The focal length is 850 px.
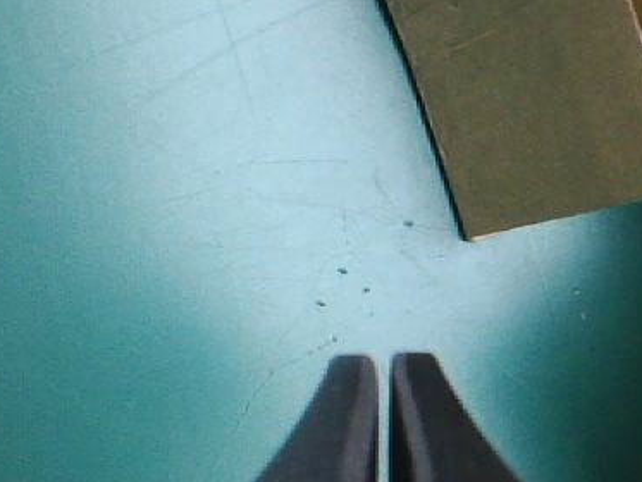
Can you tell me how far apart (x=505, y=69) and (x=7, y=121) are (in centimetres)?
16.3

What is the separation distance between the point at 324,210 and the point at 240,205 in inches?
1.15

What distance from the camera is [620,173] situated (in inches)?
9.62

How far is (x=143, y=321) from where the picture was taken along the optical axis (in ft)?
0.942

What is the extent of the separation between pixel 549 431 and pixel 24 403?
17.8 cm

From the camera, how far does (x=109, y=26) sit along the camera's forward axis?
11.51 inches

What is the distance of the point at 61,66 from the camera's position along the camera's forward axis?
0.289 metres

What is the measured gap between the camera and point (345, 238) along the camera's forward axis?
300 millimetres

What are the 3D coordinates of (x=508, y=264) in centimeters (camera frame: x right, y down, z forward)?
(6.9, 0.9, 30.9)

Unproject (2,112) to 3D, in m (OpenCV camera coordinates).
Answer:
(-0.103, -0.042, 0.285)

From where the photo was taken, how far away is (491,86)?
27.7 cm

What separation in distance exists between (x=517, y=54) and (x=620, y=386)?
13.2 centimetres

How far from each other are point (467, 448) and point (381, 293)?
8.28 inches

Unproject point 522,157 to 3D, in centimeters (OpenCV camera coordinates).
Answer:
(6.6, -2.7, 27.5)

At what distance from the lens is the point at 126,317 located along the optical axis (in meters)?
0.286

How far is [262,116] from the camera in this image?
298mm

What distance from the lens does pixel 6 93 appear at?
28.6 cm

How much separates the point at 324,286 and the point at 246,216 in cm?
3.6
